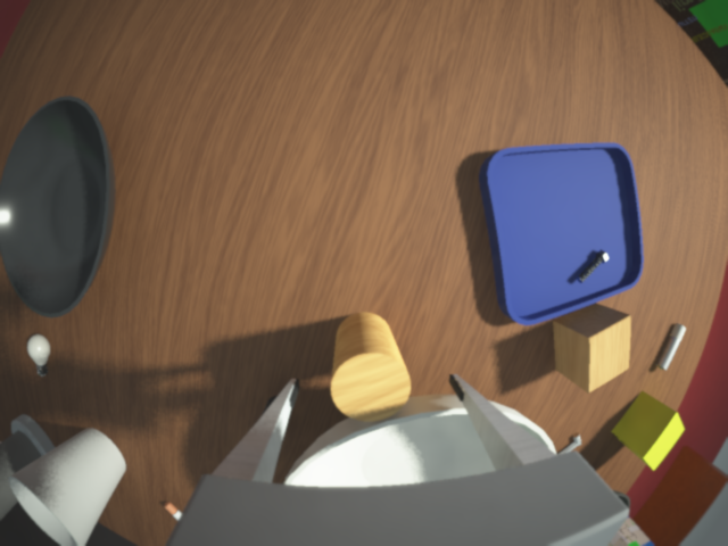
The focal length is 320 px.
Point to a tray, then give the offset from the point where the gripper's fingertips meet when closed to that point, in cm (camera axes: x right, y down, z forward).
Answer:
(561,226), offset (13.4, -8.8, 3.9)

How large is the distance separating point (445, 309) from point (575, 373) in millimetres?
111

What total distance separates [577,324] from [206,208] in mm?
261

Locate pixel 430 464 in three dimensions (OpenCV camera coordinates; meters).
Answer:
(0.052, 0.150, 0.212)

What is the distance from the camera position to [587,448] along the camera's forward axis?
22.9 cm

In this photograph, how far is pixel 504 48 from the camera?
0.174m

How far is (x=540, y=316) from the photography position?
0.190 metres

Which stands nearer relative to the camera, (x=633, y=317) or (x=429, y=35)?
(x=429, y=35)

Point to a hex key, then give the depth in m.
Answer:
[571, 445], 0.222 m

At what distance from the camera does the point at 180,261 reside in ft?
0.608

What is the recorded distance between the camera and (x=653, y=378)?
224mm

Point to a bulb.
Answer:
(39, 353)

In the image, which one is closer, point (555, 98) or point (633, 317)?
point (555, 98)

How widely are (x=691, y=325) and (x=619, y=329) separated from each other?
21.6 cm

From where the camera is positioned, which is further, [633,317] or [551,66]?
[633,317]

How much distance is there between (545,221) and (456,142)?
8.1cm

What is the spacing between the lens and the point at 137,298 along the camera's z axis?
18.7 cm

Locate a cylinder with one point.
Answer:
(367, 370)

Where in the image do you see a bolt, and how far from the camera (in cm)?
[593, 265], 19.1 cm

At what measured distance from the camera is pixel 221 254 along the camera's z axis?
0.186m

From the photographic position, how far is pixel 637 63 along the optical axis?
177 millimetres

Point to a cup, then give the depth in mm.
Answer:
[87, 472], 153 mm

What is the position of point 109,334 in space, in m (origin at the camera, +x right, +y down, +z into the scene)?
(-0.201, 0.049, 0.189)
